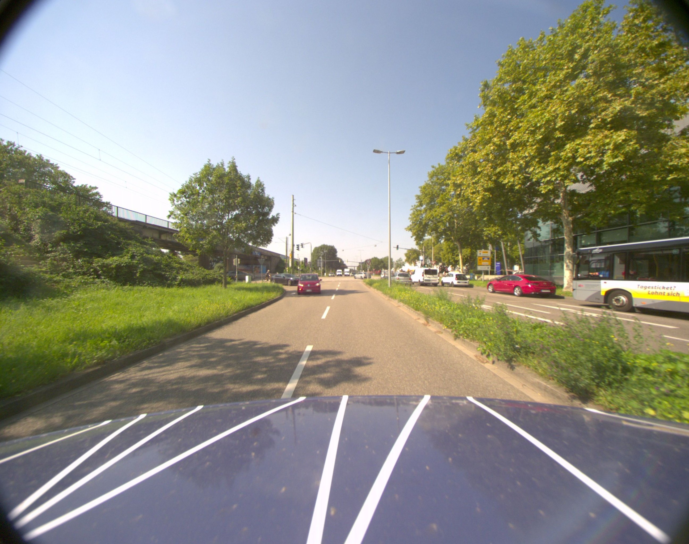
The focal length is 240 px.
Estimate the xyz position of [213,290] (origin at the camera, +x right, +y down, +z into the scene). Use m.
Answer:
(-8.46, 0.99, 15.40)

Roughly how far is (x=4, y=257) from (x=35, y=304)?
207 cm

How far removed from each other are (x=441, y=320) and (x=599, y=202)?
1406cm

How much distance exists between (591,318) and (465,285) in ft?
53.8

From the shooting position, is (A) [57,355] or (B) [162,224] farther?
(B) [162,224]

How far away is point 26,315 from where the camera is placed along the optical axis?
6572 millimetres

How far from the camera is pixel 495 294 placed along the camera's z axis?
1755cm

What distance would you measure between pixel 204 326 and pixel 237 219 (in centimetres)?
1275

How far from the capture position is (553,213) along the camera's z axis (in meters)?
16.7

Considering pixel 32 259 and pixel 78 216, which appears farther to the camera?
pixel 78 216

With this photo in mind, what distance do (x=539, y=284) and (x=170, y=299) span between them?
19482 mm

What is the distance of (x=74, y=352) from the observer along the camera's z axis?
3.95m

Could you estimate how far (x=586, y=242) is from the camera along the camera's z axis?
30118 mm

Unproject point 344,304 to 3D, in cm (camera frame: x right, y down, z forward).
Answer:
(-7, 149, 1202)

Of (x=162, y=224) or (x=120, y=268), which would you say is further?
(x=162, y=224)

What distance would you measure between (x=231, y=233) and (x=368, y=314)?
42.4 feet

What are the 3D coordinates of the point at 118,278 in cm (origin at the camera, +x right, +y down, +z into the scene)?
(-1180, 22, 1256)

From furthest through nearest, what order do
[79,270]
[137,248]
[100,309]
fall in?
[137,248], [79,270], [100,309]

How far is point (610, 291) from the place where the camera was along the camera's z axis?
9683 millimetres

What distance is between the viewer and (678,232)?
23251 millimetres

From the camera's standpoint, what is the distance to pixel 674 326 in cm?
746

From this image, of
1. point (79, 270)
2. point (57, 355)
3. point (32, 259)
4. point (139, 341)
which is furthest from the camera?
point (79, 270)

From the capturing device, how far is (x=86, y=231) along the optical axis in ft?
42.8
